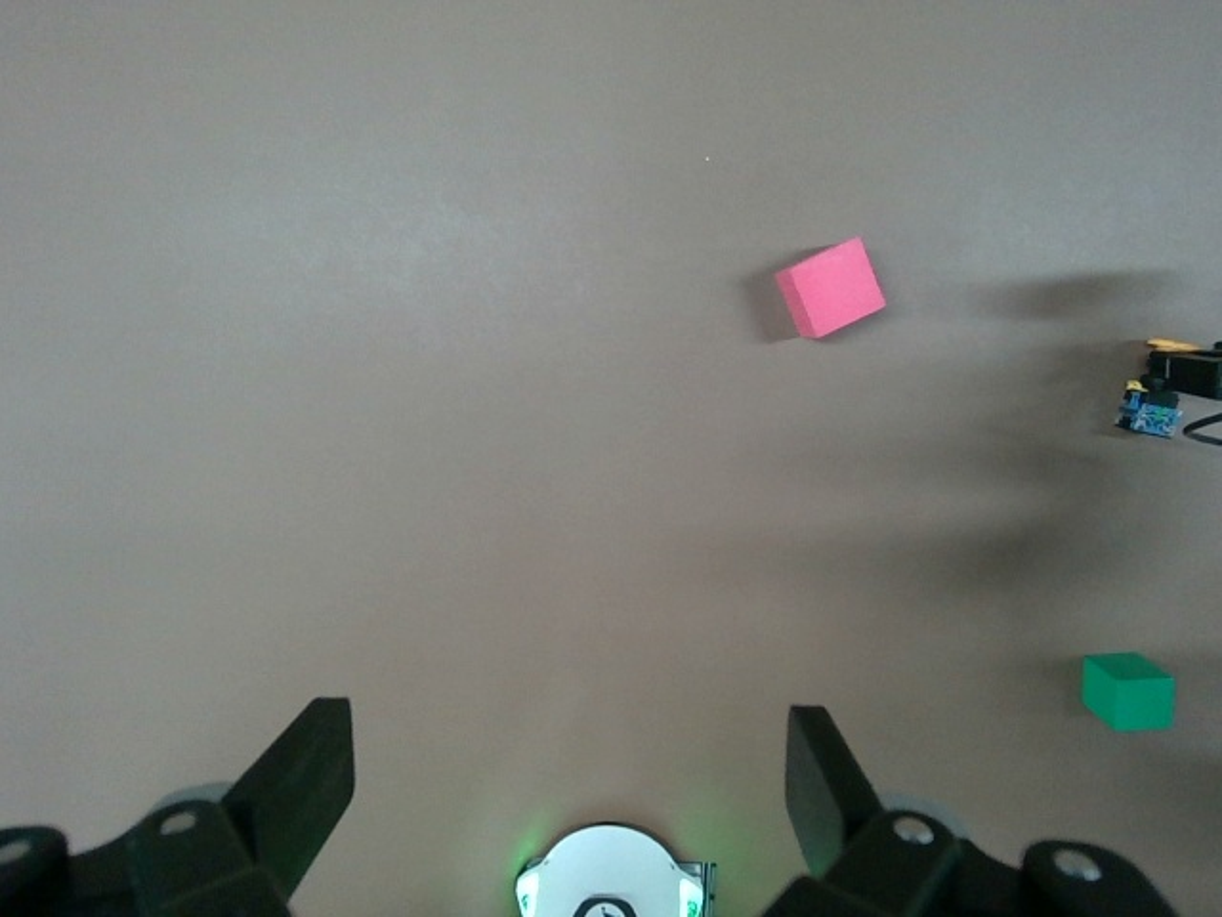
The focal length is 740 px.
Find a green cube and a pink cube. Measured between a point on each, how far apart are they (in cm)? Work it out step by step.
Green cube: pixel (1127, 688), depth ≈ 64.8 cm
Pink cube: pixel (829, 287), depth ≈ 58.2 cm
Difference across the image ≈ 44.1 cm
Depth difference = 64.8 − 58.2 = 6.6 cm
Total distance = √(difference across the image² + depth difference²) = √(44.1² + 6.6²) = 44.6 cm
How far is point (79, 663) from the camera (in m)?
0.723
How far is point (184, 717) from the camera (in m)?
0.731
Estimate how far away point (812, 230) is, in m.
0.628
